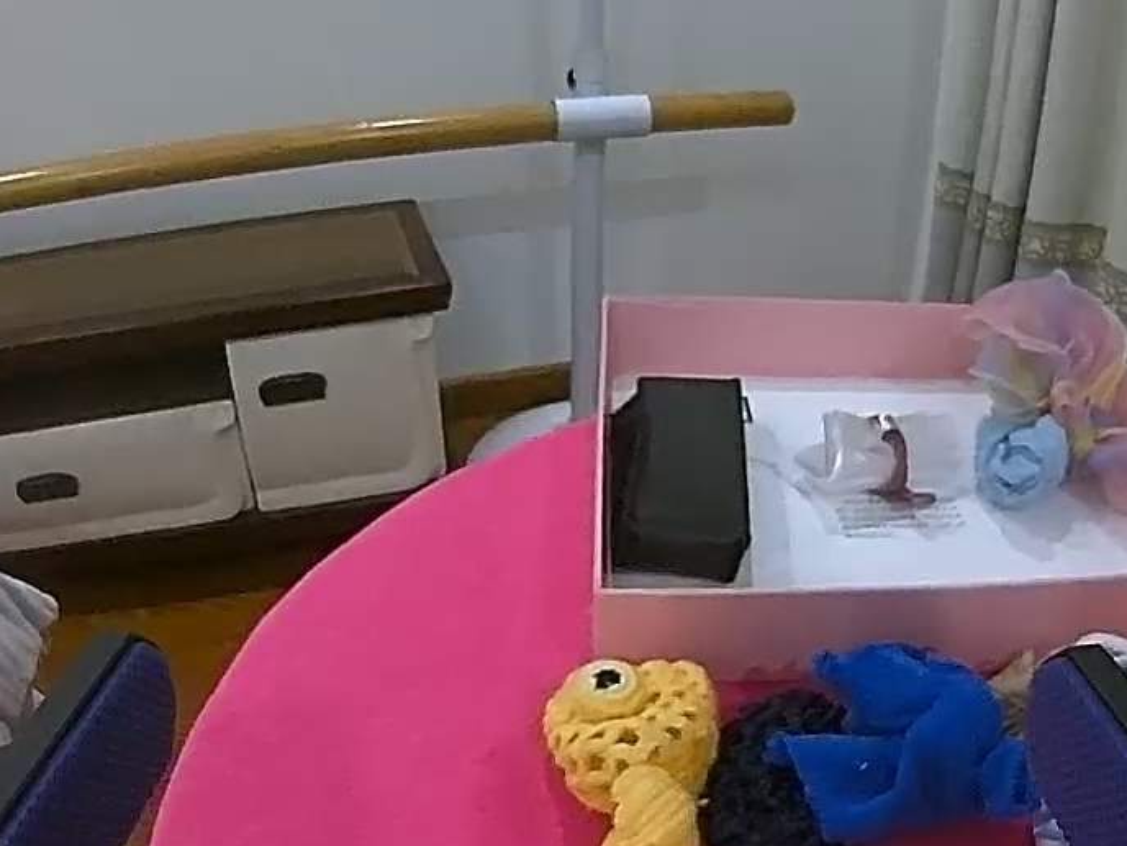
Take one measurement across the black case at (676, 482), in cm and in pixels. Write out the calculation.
Real size ≈ 6.3 cm
Endpoints: (603, 482), (747, 482)
Size in the image = 747 - 603 = 144 px
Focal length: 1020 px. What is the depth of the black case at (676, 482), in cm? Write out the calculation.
Depth = focal length × real size / size in the image = 1020 × 6.3 / 144 = 44.6 cm
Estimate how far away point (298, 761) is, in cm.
33.3
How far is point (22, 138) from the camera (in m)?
1.422
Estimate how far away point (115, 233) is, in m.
1.533
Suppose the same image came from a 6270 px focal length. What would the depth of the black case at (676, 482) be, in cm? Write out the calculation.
Depth = focal length × real size / size in the image = 6270 × 6.3 / 144 = 274.3 cm
